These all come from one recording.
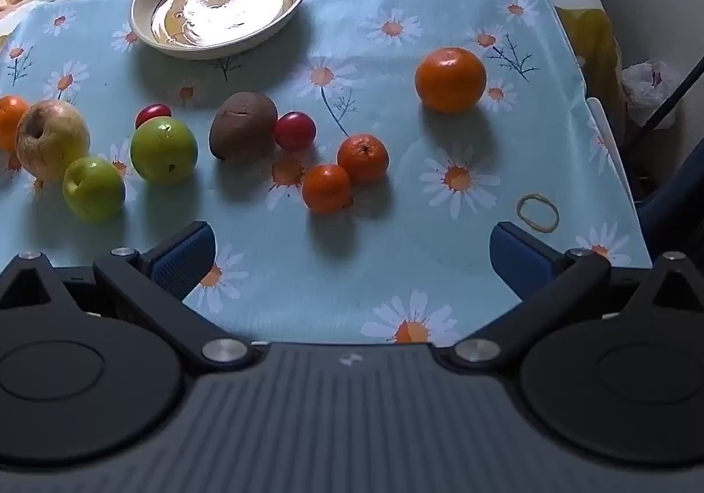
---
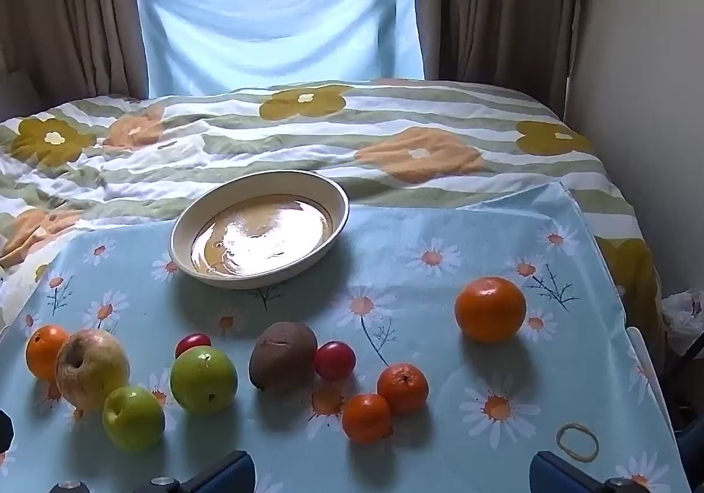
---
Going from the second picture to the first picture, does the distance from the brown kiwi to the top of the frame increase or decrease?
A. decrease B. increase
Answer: A
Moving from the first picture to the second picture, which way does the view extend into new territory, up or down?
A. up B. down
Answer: A
